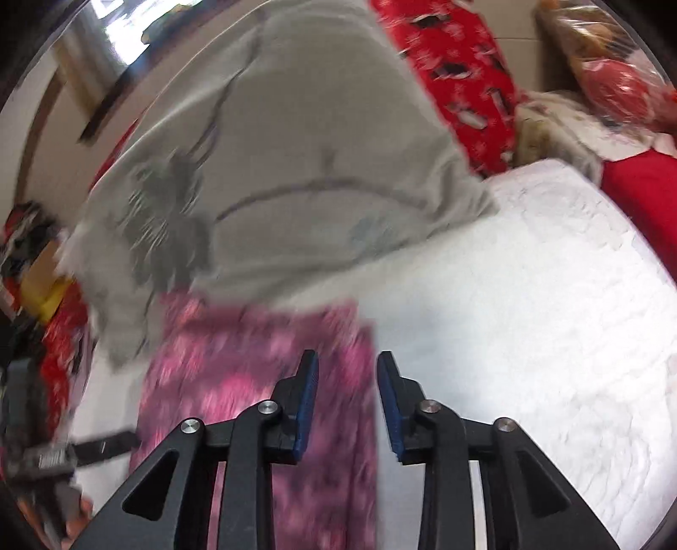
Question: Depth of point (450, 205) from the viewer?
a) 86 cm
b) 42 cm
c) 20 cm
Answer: c)

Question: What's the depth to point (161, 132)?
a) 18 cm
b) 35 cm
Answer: a)

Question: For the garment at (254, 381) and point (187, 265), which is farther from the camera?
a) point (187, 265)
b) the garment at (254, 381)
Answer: a)

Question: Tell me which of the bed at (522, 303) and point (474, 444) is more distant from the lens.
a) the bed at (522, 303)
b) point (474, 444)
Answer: a)

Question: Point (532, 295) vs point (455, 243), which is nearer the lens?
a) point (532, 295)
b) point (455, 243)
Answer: a)

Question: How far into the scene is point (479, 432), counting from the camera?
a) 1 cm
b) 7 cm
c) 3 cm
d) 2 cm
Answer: b)

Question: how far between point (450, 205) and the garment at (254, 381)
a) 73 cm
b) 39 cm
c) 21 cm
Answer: c)

